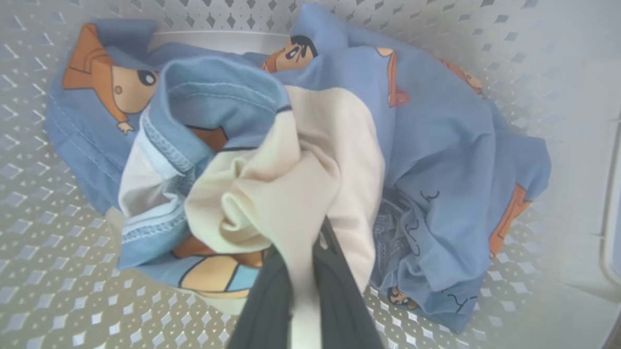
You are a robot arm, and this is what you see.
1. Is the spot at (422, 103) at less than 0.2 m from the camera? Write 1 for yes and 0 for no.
1
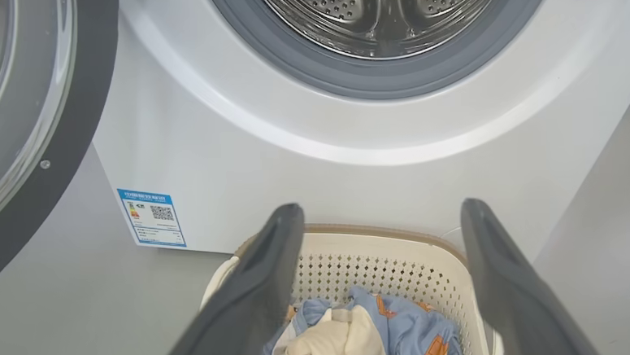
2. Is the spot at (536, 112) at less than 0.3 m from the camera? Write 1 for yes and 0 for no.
0
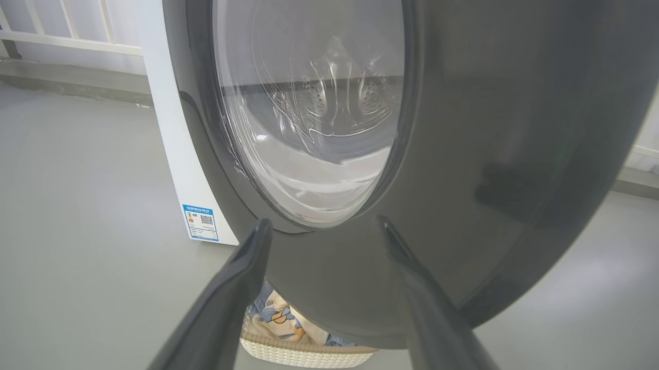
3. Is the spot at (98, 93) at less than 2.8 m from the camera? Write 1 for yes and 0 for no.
1
